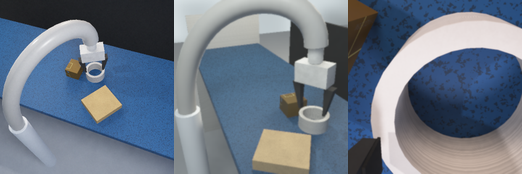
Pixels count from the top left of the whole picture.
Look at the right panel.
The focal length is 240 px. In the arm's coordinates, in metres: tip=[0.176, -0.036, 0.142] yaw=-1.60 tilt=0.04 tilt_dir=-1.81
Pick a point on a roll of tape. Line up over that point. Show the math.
Roll of tape: at (496, 149)
Where the gripper would land: (459, 101)
Error right in the picture ≈ 0.022 m
Error up in the picture ≈ -0.023 m
Picture right, in the arm's axes = (cos(yaw), sin(yaw)) = (cos(-1.60), sin(-1.60)) = (-0.029, -1.000)
Picture up, in the arm's axes = (-sin(yaw), cos(yaw)) = (1.000, -0.029)
Move = error right × picture right + error up × picture up = 0.022 × (-0.029, -1.000) + (-0.023) × (1.000, -0.029) = (-0.024, -0.021) m
Goal = tip + move = (0.176, -0.036) + (-0.024, -0.021) = (0.152, -0.057) m
Distance to move = √((-0.024)² + (-0.021)²) = 0.032 m
Lined up before moving (within 0.02 m)? 0.032 ≥ 0.02, so no
